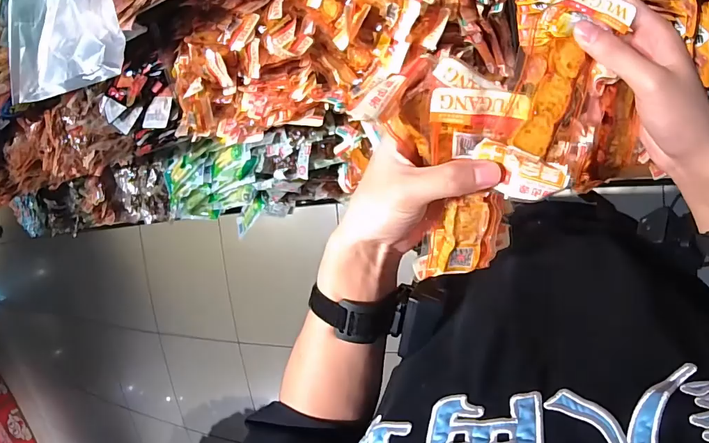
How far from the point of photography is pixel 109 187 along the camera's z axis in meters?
1.198

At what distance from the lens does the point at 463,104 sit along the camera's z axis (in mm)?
243

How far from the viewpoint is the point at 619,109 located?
242 mm

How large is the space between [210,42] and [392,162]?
1.616ft

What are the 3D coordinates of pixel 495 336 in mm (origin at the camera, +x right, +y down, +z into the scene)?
(92, 77, 266)

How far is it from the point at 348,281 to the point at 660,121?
0.798 feet

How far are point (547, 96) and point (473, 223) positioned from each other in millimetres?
100

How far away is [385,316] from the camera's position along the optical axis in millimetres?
333

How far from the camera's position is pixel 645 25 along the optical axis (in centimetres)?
21.0

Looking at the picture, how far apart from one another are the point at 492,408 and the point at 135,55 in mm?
819

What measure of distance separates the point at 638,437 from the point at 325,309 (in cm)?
23.8

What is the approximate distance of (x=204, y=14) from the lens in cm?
61.6

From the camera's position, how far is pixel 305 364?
1.141 ft

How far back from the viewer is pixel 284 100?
0.650 metres

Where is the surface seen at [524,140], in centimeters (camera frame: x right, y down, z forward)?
(9.8, -4.9, 23.5)

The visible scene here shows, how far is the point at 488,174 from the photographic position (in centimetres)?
24.4

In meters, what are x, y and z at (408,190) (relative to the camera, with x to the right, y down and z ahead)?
(0.032, -0.019, 0.256)

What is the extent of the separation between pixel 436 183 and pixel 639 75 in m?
0.141
